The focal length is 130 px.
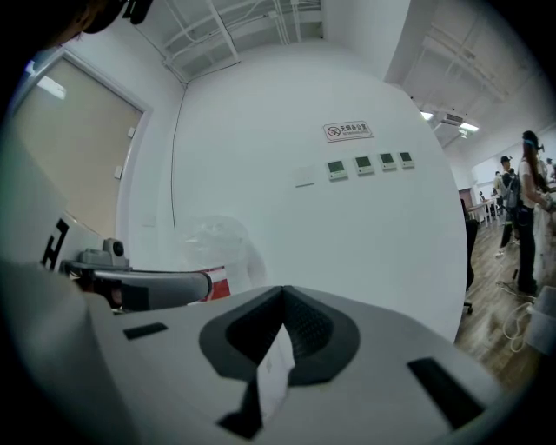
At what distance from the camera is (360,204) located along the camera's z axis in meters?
0.511

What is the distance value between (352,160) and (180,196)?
985 mm

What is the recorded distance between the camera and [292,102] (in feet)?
2.057

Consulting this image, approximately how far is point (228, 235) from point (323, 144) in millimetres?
583

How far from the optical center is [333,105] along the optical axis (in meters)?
0.577

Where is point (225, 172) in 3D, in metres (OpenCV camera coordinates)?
(-0.298, -0.265, 0.648)

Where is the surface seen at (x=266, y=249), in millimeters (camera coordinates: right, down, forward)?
(-64, 123, 565)

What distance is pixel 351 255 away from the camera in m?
0.497

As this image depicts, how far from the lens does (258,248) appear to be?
572 millimetres

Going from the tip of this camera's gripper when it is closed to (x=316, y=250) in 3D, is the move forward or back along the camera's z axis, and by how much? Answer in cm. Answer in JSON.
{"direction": "forward", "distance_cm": 42.0}

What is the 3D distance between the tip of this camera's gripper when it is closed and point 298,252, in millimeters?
447

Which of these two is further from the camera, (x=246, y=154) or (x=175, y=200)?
(x=175, y=200)

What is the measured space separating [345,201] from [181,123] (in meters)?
1.409

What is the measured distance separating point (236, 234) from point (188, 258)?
17.4 centimetres

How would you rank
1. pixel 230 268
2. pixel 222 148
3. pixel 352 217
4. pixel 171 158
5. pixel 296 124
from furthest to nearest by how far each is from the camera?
pixel 171 158 > pixel 222 148 > pixel 296 124 > pixel 352 217 > pixel 230 268

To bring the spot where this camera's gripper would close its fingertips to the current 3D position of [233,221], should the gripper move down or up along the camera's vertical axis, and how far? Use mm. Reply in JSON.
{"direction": "up", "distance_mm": 55}

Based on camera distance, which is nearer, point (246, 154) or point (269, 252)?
point (269, 252)

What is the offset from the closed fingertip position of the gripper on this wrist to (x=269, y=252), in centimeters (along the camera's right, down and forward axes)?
(-4.2, 8.0, 45.4)

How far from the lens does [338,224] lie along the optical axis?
1.709 feet

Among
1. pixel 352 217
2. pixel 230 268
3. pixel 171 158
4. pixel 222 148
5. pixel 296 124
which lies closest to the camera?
pixel 230 268

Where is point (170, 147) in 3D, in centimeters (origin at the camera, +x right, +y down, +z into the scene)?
(-90.0, -61.0, 79.7)

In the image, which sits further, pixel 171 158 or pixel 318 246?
pixel 171 158

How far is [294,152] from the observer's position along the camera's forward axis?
0.588 metres

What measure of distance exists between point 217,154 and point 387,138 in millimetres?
945

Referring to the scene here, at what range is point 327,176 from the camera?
0.547 metres

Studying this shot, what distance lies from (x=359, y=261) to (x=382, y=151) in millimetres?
539

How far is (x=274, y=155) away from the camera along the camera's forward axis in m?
0.605
